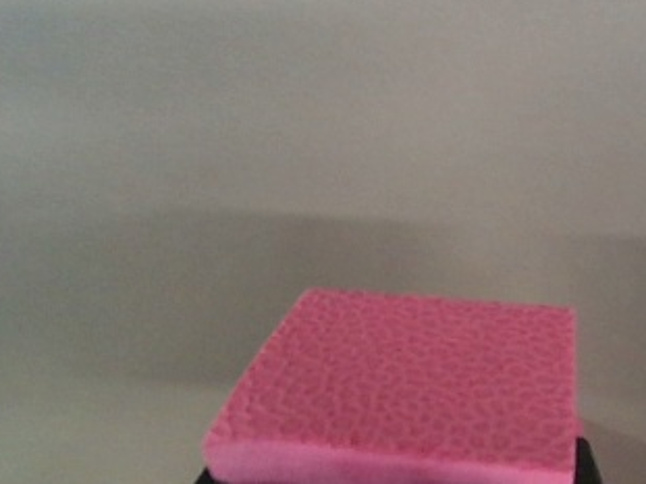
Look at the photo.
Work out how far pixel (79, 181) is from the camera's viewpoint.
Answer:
30.4 centimetres
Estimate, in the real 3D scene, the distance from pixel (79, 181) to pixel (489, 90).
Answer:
15.0 centimetres
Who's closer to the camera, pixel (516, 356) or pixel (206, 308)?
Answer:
pixel (516, 356)
